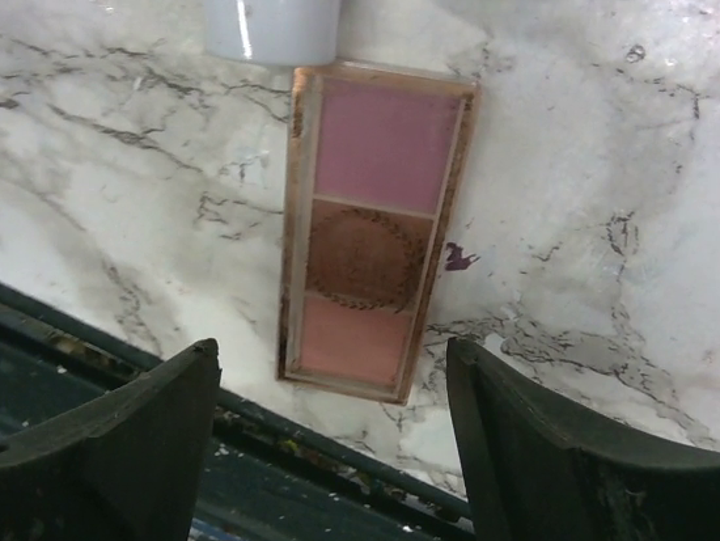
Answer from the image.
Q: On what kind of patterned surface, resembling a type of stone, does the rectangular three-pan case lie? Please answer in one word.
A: Marble
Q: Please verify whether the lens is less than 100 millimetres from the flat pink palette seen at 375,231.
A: no
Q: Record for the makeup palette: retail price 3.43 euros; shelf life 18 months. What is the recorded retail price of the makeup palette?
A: The recorded retail price of the makeup palette is 3.43 euros.
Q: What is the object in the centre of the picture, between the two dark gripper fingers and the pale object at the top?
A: A makeup palette
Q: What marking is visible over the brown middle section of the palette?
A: A dark, circular wreath-like design is visible over the brown middle section.
